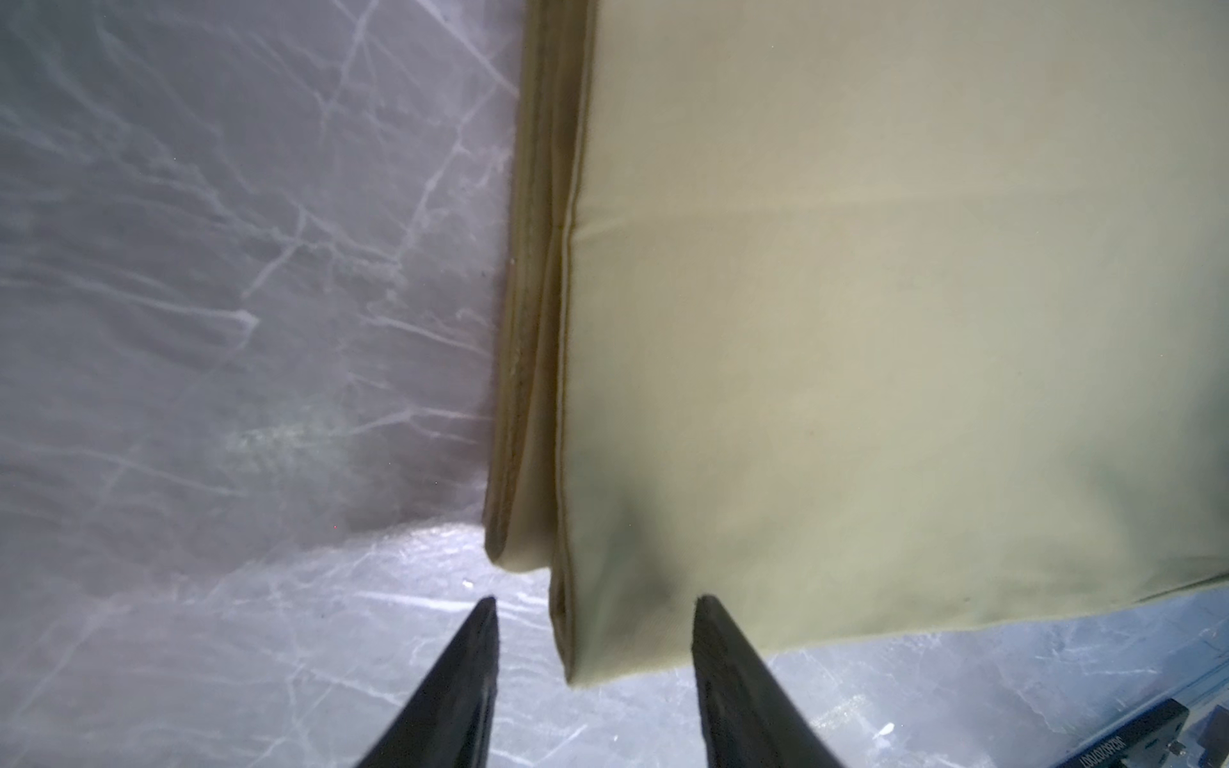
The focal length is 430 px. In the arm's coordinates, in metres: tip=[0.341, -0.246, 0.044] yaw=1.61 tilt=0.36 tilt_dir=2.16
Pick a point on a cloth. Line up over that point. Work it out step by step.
Cloth: at (864, 358)
Where the gripper would land: (573, 568)
Gap right in the picture ≈ 0.075 m
Gap up in the picture ≈ 0.049 m
Picture right, in the arm's axes = (cos(yaw), sin(yaw)) = (cos(1.61), sin(1.61)) = (-0.039, 0.999)
Picture up, in the arm's axes = (-sin(yaw), cos(yaw)) = (-0.999, -0.039)
Move = gap right × picture right + gap up × picture up = 0.075 × (-0.039, 0.999) + 0.049 × (-0.999, -0.039) = (-0.052, 0.073) m
Goal = tip + move = (0.341, -0.246) + (-0.052, 0.073) = (0.289, -0.173) m
Length of the move = √((-0.052)² + 0.073²) = 0.090 m
Lined up before the move (within 0.02 m)? 0.090 ≥ 0.02, so no
